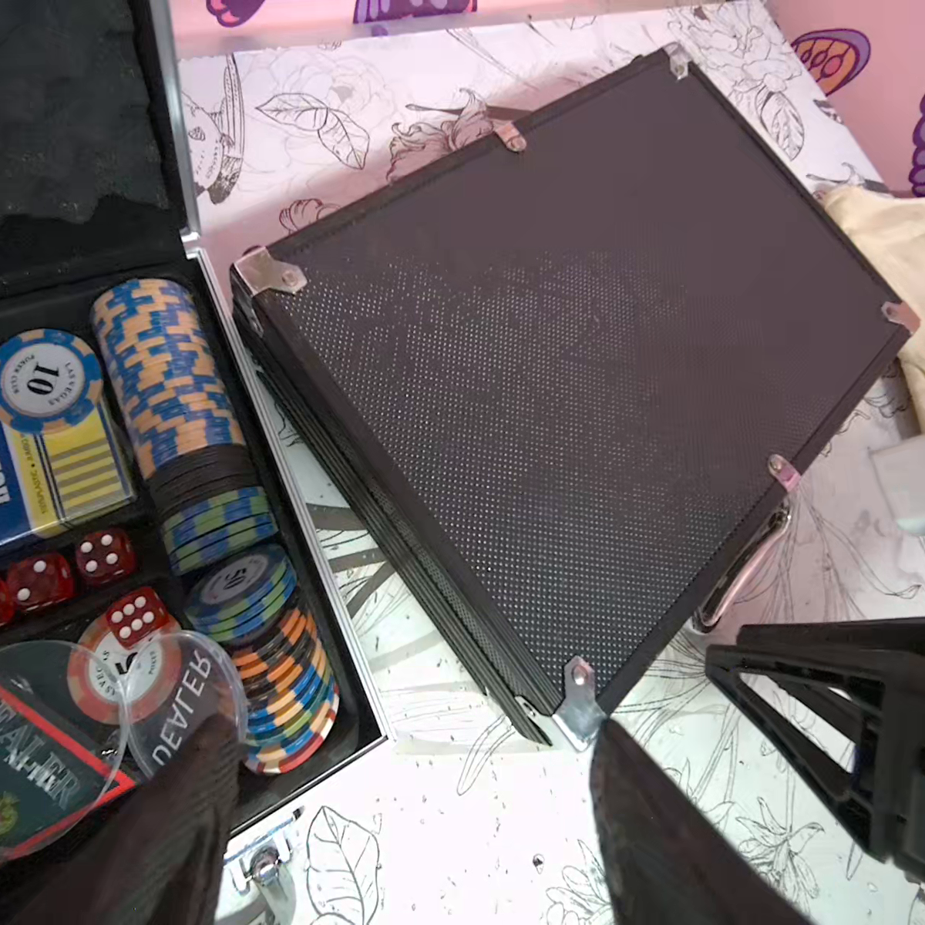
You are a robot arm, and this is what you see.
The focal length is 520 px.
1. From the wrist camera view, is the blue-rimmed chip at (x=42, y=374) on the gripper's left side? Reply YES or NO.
YES
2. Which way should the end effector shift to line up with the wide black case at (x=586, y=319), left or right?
right
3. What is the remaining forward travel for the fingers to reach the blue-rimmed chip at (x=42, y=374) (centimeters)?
12.3 centimeters
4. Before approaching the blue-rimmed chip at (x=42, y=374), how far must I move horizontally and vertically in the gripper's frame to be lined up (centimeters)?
left: 13.9 centimeters, then up: 2.5 centimeters
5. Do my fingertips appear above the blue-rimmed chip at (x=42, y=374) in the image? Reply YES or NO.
NO
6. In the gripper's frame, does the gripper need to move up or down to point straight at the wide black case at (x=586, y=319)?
up
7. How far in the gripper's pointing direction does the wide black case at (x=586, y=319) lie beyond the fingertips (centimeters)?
16.2 centimeters
